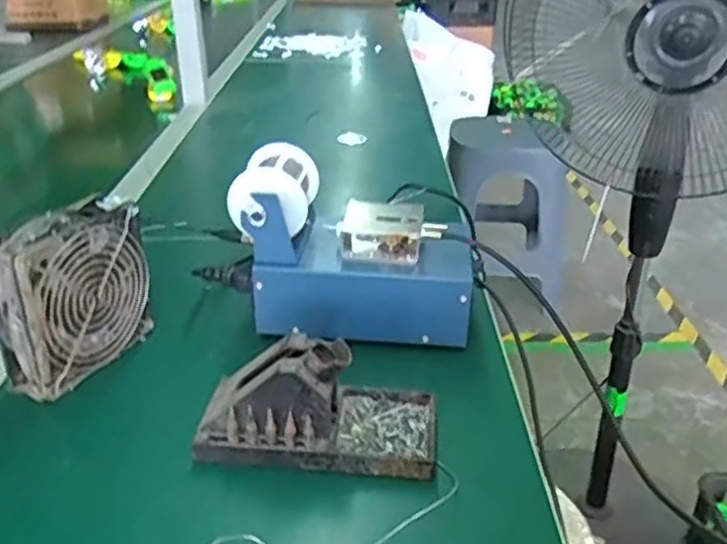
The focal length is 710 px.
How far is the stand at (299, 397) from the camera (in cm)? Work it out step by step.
Endpoints: (202, 416), (436, 435)
Actual size ≈ 16.0 cm
Apparent size = √((436 − 202)² + (435 − 416)²) = 235 px
Depth = focal length × actual size / apparent size = 710 × 16.0 / 235 = 48.3 cm
